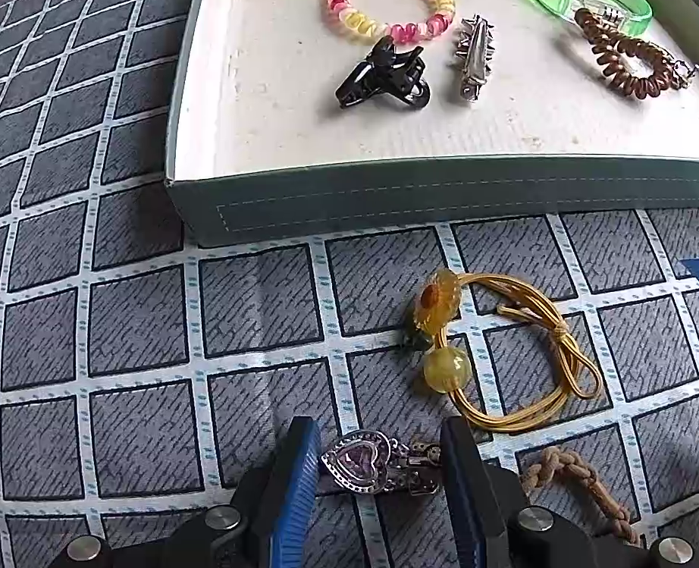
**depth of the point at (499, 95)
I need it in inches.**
Looks like 7.1 inches.

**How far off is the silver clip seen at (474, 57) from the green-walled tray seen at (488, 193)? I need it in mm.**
Approximately 78 millimetres.

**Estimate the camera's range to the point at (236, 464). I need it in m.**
Looks like 0.125 metres.

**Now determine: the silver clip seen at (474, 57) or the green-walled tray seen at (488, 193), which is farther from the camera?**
It's the silver clip.

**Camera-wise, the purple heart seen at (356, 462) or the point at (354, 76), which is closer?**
Pretty sure it's the purple heart seen at (356, 462).

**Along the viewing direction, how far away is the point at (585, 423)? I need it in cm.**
Close to 12.8 centimetres.

